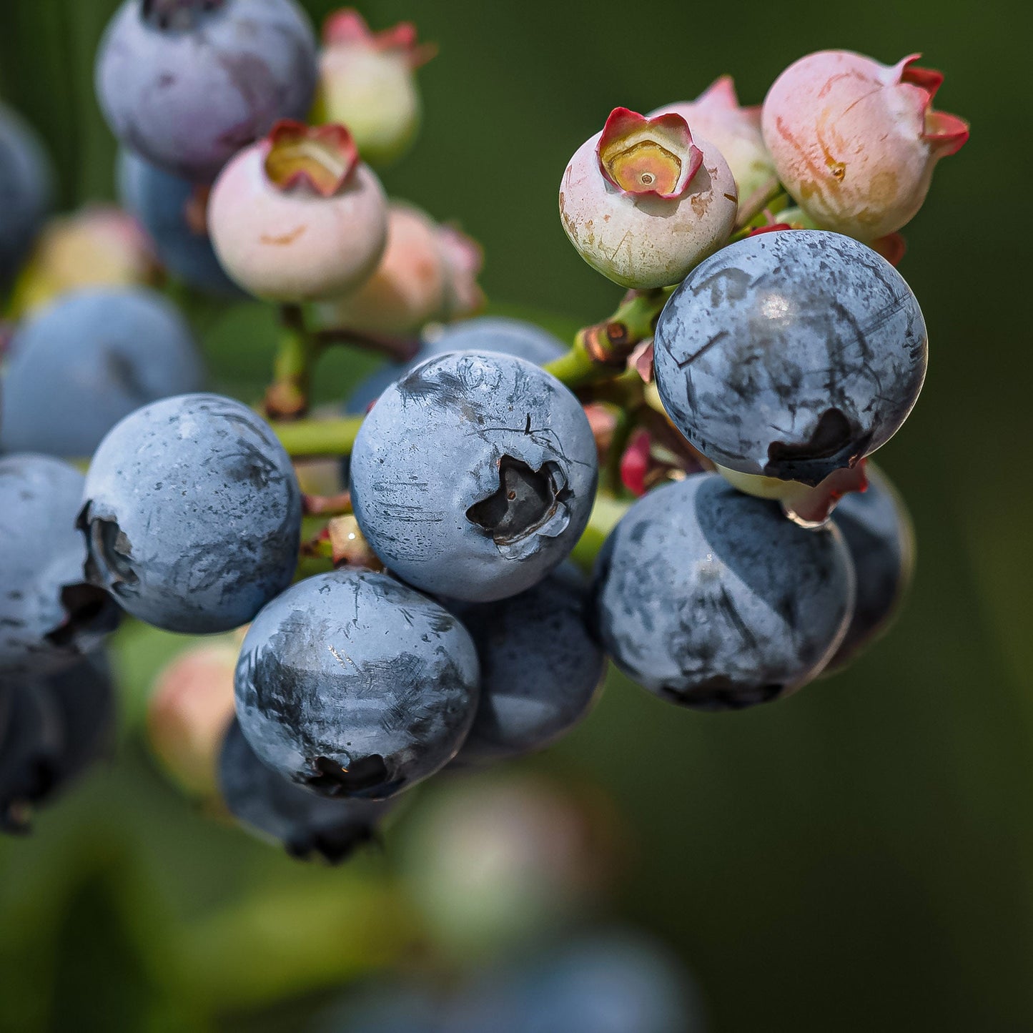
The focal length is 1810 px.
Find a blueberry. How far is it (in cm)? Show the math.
Pixel: (791, 354)
Endpoints: (657, 381), (923, 327)
Span in pixels = sqrt((923 - 657)**2 + (381 - 327)**2) = 271 px
True span ~ 1.6 cm
Distance = focal length * true span / span in pixels = 1810 * 1.6 / 271 = 10.7 cm
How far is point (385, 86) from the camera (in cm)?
15.0
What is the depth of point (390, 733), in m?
0.114
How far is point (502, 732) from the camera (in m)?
0.127
